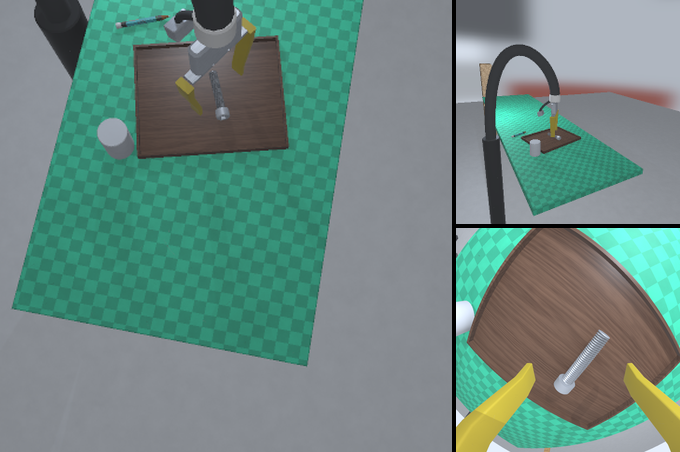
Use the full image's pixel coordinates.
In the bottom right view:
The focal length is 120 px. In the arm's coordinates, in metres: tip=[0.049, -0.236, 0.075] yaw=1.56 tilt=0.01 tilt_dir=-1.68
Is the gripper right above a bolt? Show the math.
Bolt: at (580, 363)
Going straight down, the gripper lands at: (579, 366)
Offset right in the picture ≈ 0.001 m
Offset up in the picture ≈ 0.005 m
Picture right, in the arm's axes = (cos(yaw), sin(yaw)) = (cos(1.56), sin(1.56)) = (0.011, 1.000)
Picture up, in the arm's axes = (-sin(yaw), cos(yaw)) = (-1.000, 0.011)
Move = offset right × picture right + offset up × picture up = 0.001 × (0.011, 1.000) + 0.005 × (-1.000, 0.011) = (-0.005, 0.001) m
Goal = tip + move = (0.049, -0.236) + (-0.005, 0.001) = (0.044, -0.235) m
Length of the move = √((-0.005)² + 0.001²) = 0.005 m
Lined up (within 0.02 m)? 0.005 < 0.02, so yes
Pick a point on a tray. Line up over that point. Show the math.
Tray: at (562, 318)
Going straight down, the gripper lands at: (579, 366)
Offset right in the picture ≈ -0.020 m
Offset up in the picture ≈ 0.052 m
Picture right, in the arm's axes = (cos(yaw), sin(yaw)) = (cos(1.56), sin(1.56)) = (0.011, 1.000)
Picture up, in the arm's axes = (-sin(yaw), cos(yaw)) = (-1.000, 0.011)
Move = offset right × picture right + offset up × picture up = -0.020 × (0.011, 1.000) + 0.052 × (-1.000, 0.011) = (-0.052, -0.019) m
Goal = tip + move = (0.049, -0.236) + (-0.052, -0.019) = (-0.003, -0.255) m
Length of the move = √((-0.052)² + (-0.019)²) = 0.055 m
Lined up to begin with (within 0.02 m)? 0.055 ≥ 0.02, so no
